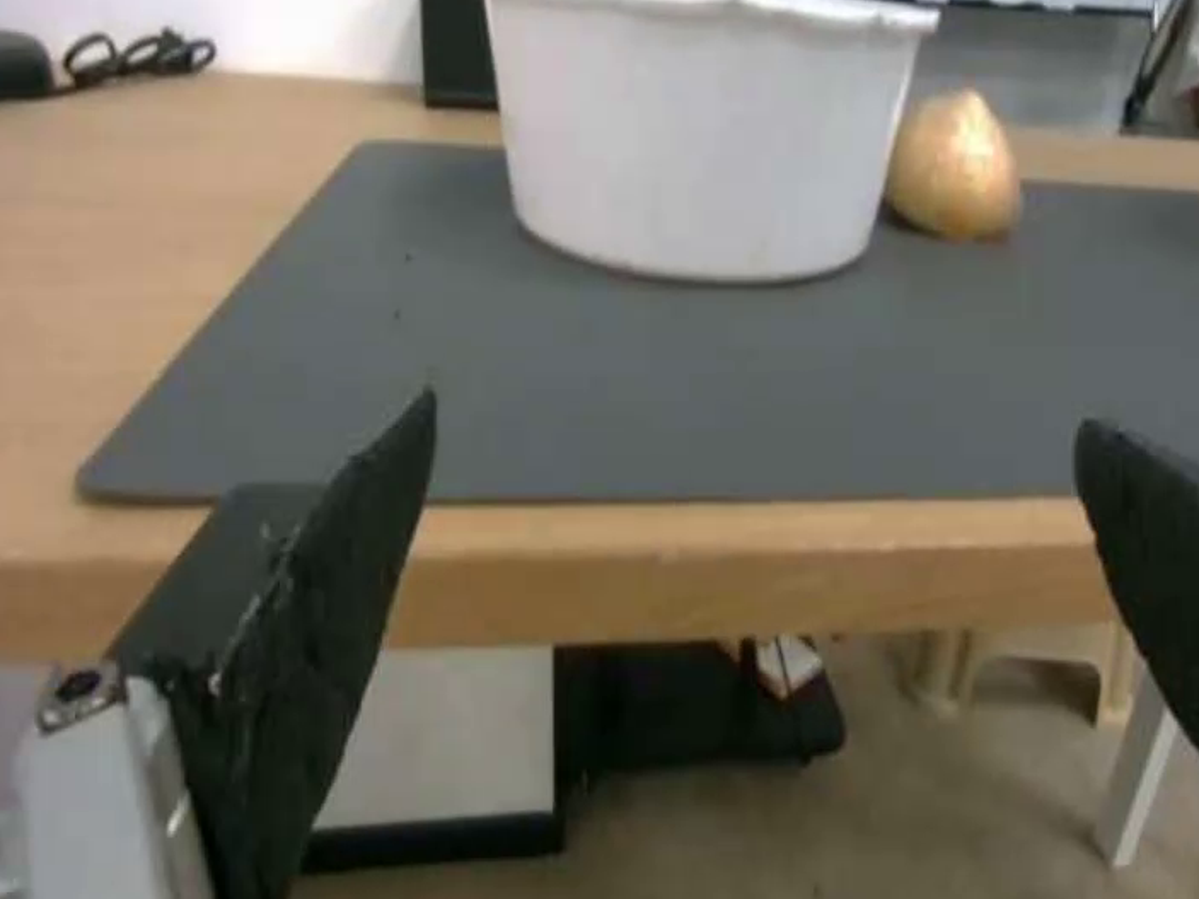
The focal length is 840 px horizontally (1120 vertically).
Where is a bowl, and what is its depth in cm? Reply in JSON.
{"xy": [701, 127], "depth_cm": 34.3}
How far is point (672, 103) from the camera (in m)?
0.34
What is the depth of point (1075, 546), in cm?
25.0
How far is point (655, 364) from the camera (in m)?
0.31
